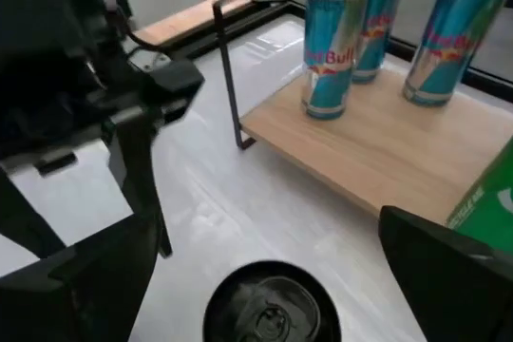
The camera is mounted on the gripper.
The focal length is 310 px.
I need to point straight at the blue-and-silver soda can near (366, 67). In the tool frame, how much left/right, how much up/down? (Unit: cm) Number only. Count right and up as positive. [+13.4, +4.3]
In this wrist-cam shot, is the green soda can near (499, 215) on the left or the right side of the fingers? right
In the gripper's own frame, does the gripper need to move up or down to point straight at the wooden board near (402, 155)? down
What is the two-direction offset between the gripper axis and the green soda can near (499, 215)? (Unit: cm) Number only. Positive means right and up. [+15.2, -3.9]
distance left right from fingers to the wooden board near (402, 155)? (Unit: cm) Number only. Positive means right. +14.8
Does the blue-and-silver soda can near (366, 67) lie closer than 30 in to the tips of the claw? Yes.
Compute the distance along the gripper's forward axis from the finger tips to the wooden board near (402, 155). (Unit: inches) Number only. 7.9
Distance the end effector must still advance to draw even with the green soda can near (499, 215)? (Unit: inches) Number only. 3.1
